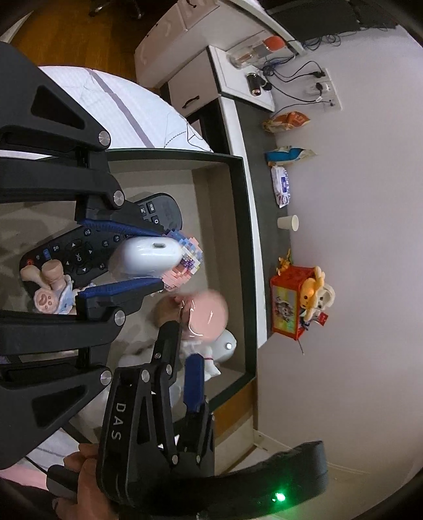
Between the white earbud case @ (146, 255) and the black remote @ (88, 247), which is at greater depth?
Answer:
the black remote
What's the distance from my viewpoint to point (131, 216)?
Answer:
around 8.7 cm
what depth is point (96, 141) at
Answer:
around 5.7 cm
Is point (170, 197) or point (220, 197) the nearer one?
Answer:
point (170, 197)
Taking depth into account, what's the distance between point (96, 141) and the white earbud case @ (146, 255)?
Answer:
around 6.2 cm
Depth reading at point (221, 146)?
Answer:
around 71.2 cm
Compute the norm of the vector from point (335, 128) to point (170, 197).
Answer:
around 92.1 cm
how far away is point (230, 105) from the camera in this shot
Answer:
around 64.8 cm
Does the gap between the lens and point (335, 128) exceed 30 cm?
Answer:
yes
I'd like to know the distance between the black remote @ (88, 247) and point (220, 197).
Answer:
around 13.9 cm
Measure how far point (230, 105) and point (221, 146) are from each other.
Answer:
around 19.8 cm
